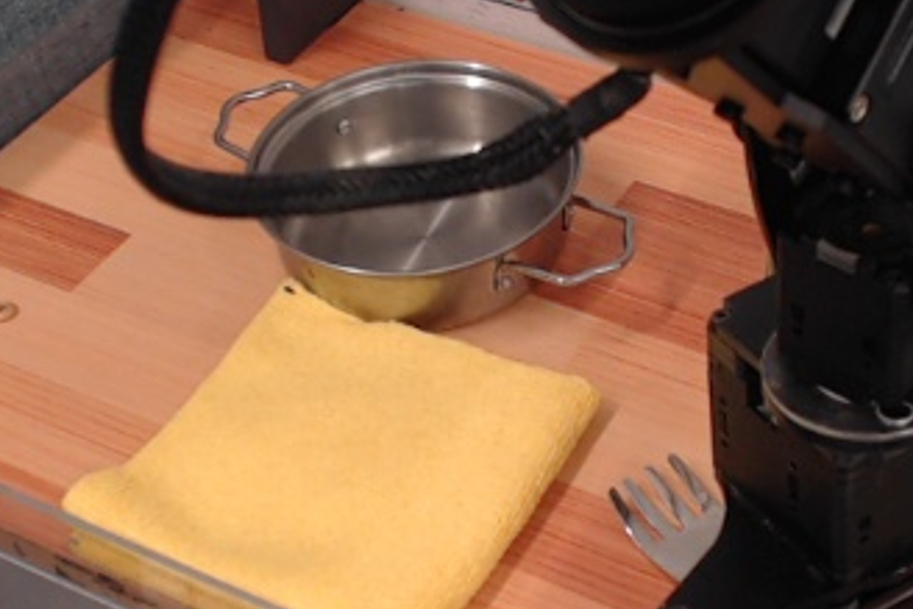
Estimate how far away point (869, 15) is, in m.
0.25
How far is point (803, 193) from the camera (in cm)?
32.0
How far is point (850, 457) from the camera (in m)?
0.32
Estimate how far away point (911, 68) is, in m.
0.25
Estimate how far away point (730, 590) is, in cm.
34.4
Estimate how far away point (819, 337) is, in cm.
31.4
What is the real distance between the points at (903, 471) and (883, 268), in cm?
5.4
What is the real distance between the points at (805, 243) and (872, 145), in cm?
4.8
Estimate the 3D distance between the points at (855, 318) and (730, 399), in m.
0.05
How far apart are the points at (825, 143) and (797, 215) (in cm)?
4.9
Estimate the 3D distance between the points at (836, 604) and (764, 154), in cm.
11.0
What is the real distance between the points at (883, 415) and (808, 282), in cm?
2.9
